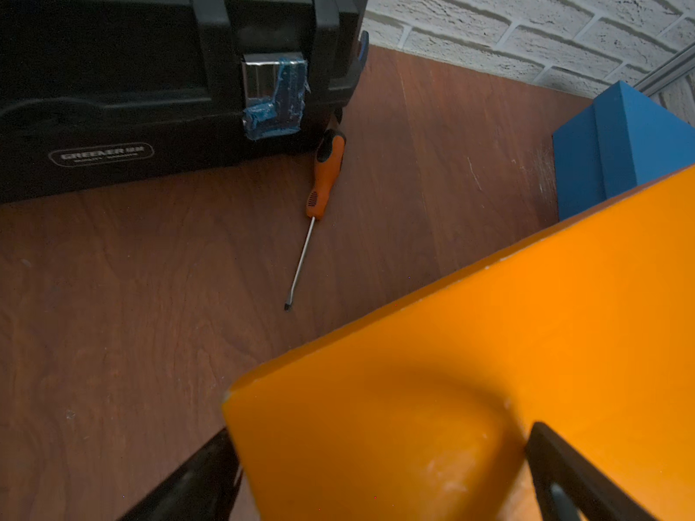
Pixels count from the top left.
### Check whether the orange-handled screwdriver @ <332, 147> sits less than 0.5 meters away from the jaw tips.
yes

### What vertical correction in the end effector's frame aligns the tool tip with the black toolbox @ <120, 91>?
0.096 meters up

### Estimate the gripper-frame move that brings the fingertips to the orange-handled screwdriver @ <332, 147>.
0.059 meters to the left, then 0.051 meters up, then 0.278 meters forward

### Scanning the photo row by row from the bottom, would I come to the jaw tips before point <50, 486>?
no

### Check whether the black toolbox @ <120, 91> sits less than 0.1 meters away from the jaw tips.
no

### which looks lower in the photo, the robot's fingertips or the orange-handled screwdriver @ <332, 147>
the robot's fingertips

